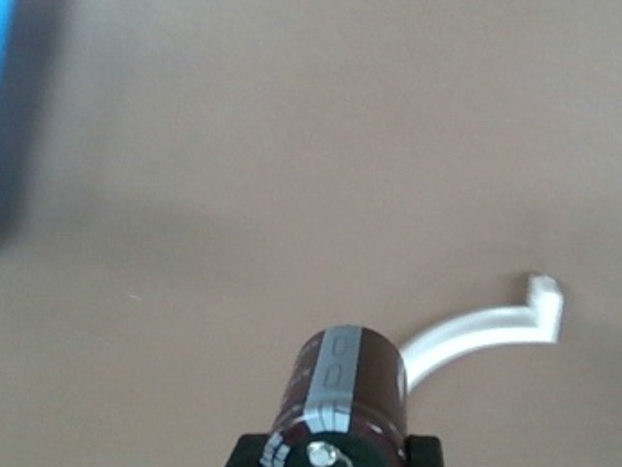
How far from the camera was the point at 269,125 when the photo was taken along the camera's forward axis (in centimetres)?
33.9

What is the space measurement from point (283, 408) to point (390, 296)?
0.670 feet

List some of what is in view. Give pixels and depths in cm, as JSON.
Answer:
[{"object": "small dark cylindrical capacitor", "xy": [336, 426], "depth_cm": 13.6}]

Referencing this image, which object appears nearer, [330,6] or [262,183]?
[330,6]

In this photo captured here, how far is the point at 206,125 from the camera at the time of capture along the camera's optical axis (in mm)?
343

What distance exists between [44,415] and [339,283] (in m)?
0.176

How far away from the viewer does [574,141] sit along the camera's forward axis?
1.053ft

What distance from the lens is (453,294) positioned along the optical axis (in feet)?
1.129

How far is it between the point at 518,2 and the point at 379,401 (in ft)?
0.764

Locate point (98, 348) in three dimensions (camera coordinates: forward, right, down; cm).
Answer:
(37.4, -10.9, 6.0)

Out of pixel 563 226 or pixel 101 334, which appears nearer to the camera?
pixel 563 226

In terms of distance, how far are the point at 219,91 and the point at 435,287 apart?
0.465 ft

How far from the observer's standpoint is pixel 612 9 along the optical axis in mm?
307

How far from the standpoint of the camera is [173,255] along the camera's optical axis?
359mm

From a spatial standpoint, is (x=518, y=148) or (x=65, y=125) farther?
(x=65, y=125)

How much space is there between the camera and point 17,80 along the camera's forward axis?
350 millimetres

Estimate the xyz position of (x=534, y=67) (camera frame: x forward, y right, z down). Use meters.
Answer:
(0.317, 0.104, -0.077)

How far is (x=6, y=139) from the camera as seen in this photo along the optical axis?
1.171 ft
